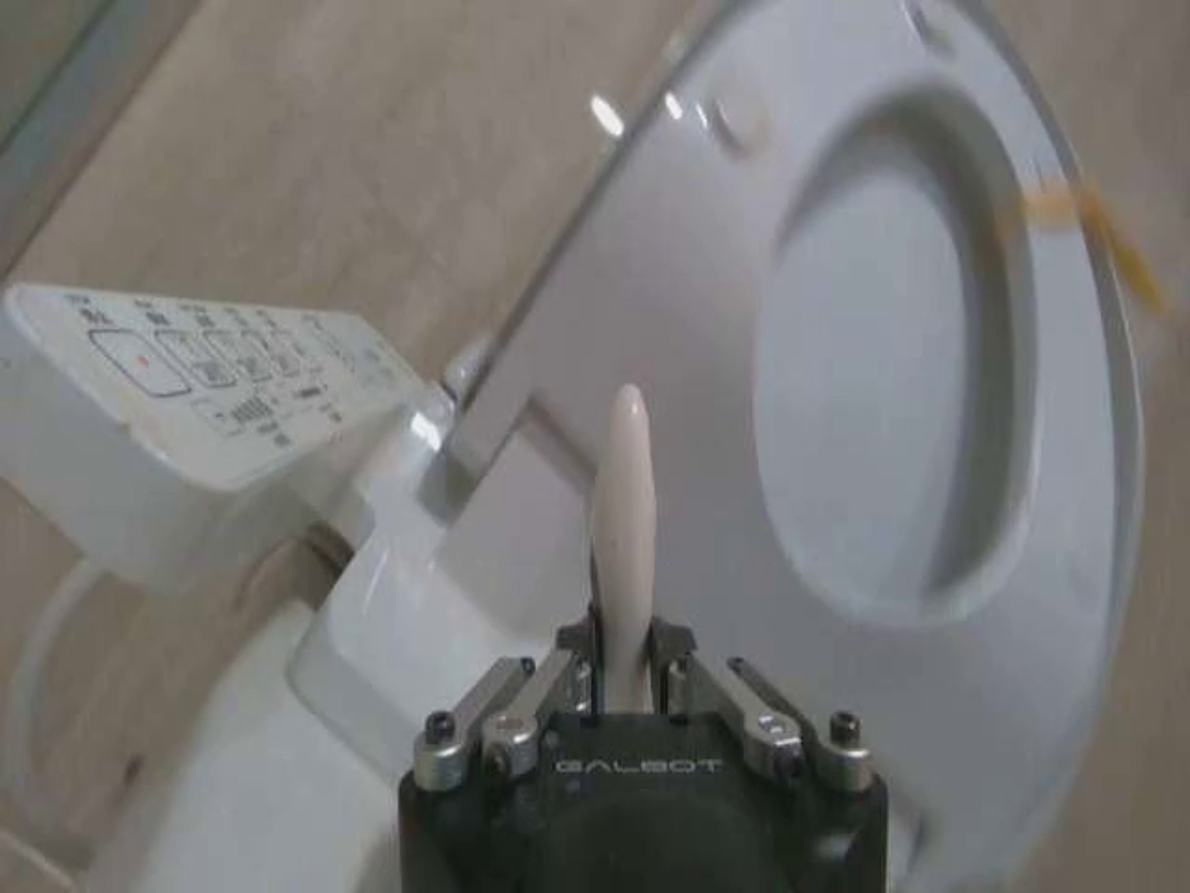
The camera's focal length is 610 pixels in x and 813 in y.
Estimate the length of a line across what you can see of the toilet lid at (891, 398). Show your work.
Real size ~ 38.1 cm
Opposite edges: (625, 142), (1118, 617)
Size in the image = sqrt((1118 - 625)**2 + (617 - 142)**2) = 685 px
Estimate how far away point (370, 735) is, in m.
0.27
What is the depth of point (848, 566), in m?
0.40
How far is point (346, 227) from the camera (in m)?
0.64
